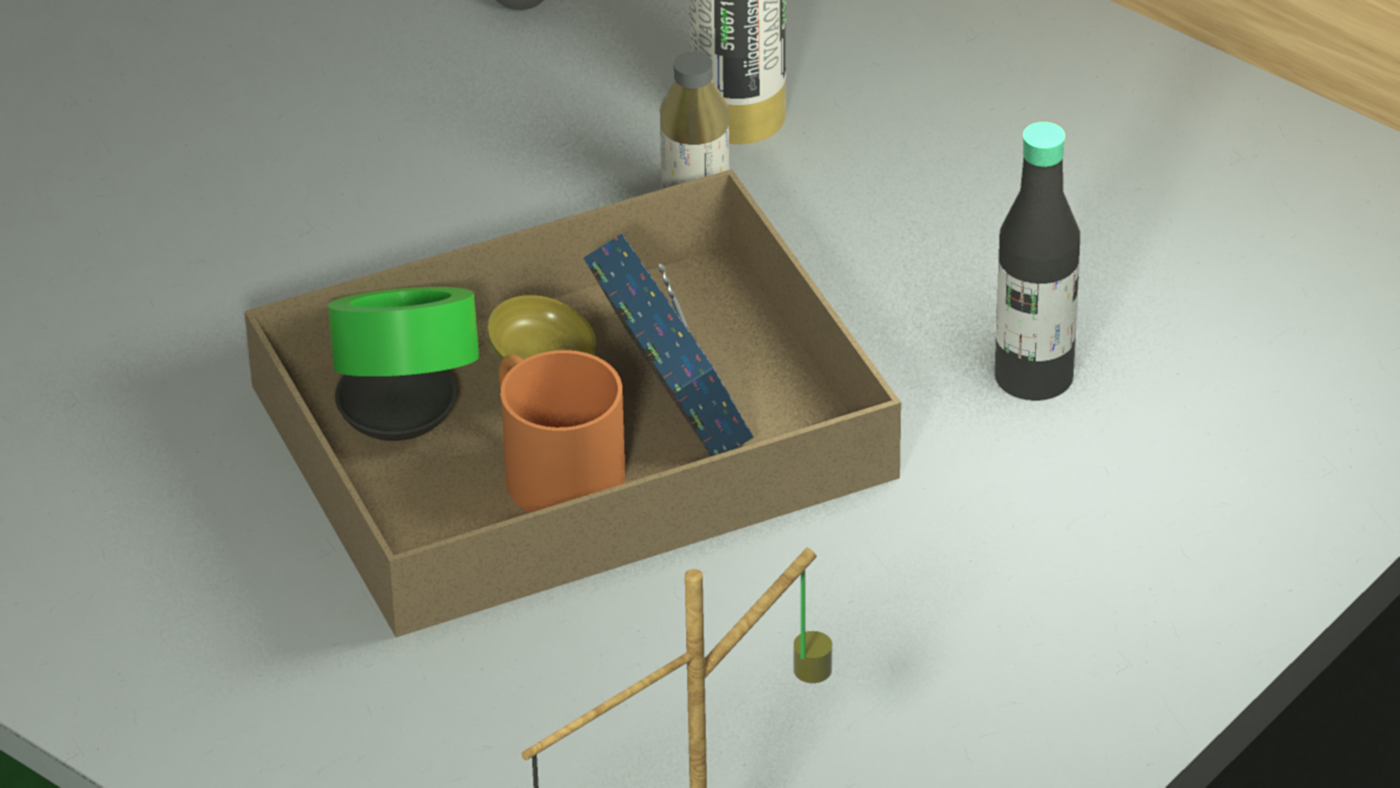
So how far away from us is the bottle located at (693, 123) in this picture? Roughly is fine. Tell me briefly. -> Depth: 370 cm.
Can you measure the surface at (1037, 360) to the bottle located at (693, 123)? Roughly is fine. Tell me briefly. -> Roughly 34 cm.
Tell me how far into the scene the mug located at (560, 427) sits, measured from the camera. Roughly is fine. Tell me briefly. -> About 357 cm.
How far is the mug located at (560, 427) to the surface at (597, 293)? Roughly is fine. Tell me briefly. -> Just about 17 cm.
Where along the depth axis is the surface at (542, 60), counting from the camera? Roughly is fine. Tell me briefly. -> About 394 cm.
